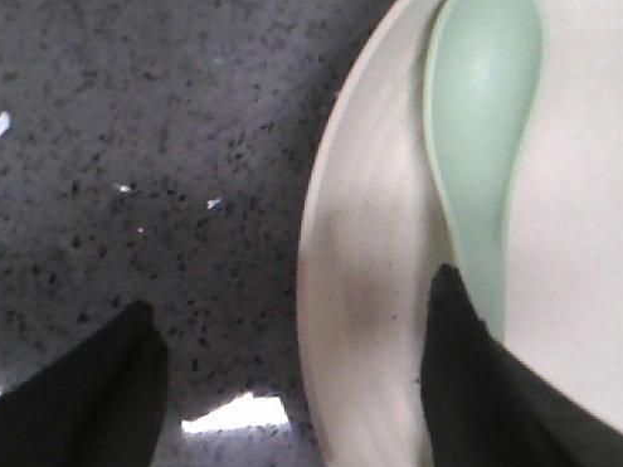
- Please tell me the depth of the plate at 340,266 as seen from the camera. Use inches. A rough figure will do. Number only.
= 7
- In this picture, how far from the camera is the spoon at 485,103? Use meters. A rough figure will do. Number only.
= 0.18
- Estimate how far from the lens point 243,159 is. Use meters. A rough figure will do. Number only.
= 0.18
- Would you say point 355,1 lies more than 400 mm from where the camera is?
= no
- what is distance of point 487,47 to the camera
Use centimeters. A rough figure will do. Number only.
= 17
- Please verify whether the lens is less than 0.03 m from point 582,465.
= no
